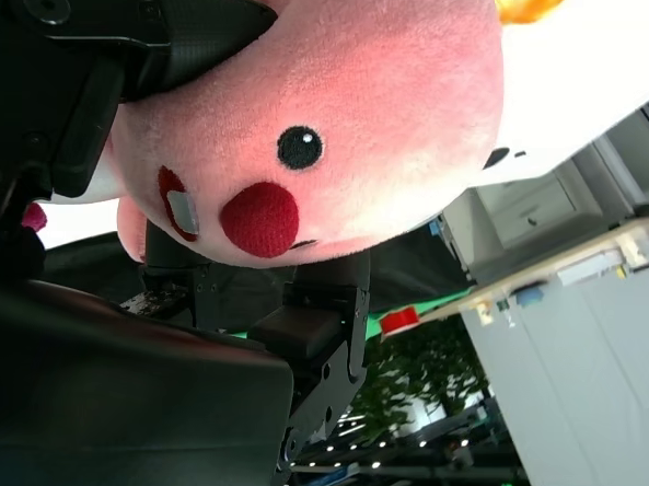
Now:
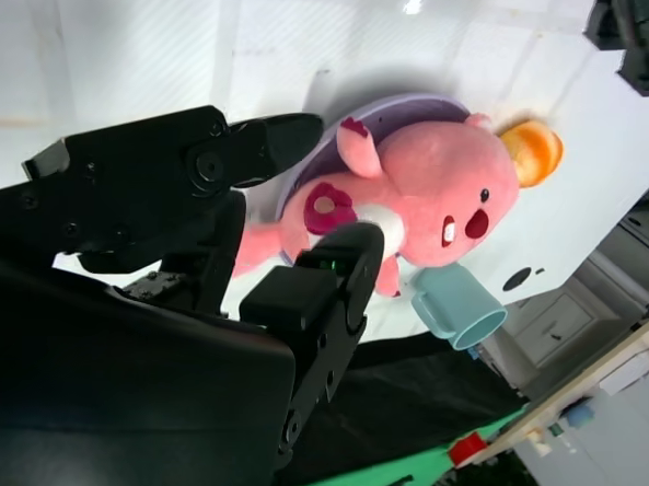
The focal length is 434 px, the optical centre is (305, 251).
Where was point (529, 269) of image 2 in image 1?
[506, 150]
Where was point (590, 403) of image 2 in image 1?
[543, 288]
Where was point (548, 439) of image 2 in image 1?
[494, 312]
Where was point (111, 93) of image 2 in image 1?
out of view
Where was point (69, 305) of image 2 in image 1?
on the gripper
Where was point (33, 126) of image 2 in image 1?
out of view
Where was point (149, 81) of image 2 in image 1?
out of view
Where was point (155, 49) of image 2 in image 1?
out of view
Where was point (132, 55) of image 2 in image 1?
out of view
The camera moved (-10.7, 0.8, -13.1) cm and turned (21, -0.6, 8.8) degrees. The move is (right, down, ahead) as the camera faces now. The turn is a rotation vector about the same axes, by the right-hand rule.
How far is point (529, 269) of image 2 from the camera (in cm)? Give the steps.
Same point in image 1: (506, 150)
Lens distortion: small
Without the rotation = (506, 150) rotated by (-21, 0.6, -8.8) degrees = (500, 281)
Shift in x = 500 - 529 = -29 px
Pixels from centre = 500 - 305 = 195 px
Depth = (focal length * move right - pixels from centre * move ahead) / shift = (434 * (-10.7) - 195 * (-13.1)) / (-29) = (-4643.8 - (-2554.5)) / (-29) = -2089.3 / (-29) = 72.0 cm
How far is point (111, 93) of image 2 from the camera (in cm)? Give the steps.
Same point in image 1: out of view, so can't triangulate
Depth by eye ≈ 24.6 cm
